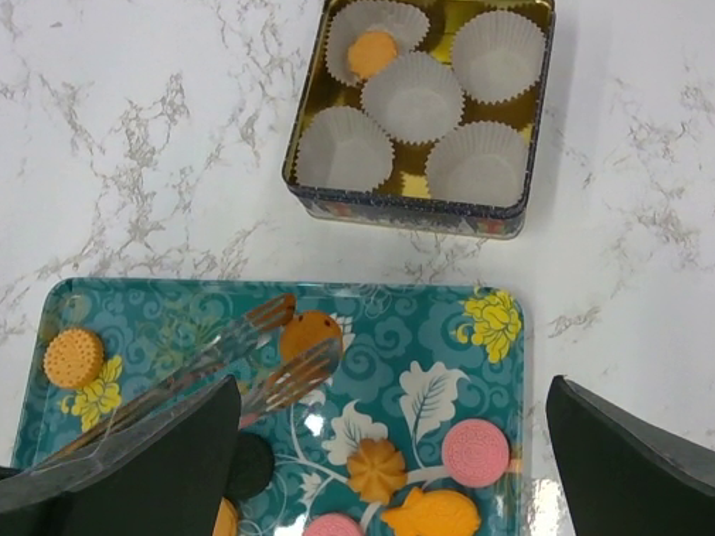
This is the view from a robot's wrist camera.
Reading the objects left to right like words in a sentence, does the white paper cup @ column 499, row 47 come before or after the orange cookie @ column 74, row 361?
after
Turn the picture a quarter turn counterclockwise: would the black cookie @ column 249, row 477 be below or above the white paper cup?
below
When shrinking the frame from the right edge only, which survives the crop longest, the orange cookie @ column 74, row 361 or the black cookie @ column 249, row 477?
the orange cookie
